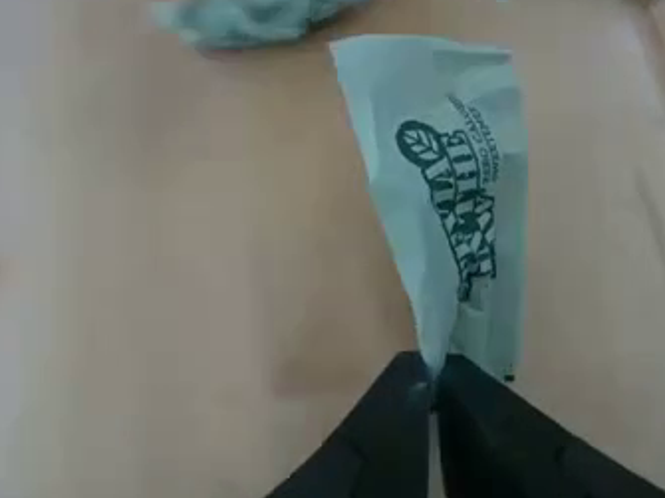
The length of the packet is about 0.062 m.
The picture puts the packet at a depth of 0.108 m.
